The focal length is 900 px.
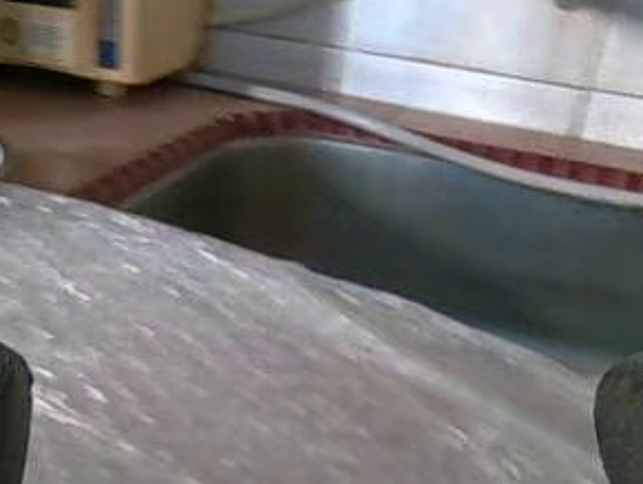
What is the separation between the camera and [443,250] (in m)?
0.66

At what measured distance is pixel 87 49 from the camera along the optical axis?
609mm

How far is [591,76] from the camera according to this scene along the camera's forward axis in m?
0.68

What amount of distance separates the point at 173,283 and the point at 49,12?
14.16 inches

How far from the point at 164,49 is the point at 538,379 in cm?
43.7

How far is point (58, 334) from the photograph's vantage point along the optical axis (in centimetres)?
28.7

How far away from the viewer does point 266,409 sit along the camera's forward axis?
0.26 metres

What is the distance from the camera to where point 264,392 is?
0.869ft

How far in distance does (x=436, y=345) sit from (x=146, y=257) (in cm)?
11.5

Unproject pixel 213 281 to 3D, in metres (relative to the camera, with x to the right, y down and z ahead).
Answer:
(-0.041, 0.015, 0.324)

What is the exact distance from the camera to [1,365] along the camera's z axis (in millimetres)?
89

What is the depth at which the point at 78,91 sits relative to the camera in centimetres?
65.2

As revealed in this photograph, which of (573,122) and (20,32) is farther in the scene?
(573,122)

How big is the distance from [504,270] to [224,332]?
38.8 centimetres

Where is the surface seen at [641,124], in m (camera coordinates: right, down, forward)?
(0.230, -0.084, 0.679)

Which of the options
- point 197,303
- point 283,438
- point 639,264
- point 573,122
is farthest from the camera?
point 573,122

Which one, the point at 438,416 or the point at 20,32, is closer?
the point at 438,416

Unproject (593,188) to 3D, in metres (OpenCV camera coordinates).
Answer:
(0.175, -0.034, 0.606)

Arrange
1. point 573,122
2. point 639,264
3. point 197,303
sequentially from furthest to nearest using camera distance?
1. point 573,122
2. point 639,264
3. point 197,303

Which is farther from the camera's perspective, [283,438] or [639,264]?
[639,264]

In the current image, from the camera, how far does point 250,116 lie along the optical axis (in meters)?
0.66

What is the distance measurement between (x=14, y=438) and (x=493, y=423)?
0.620ft

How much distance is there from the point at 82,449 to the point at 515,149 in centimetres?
47.6
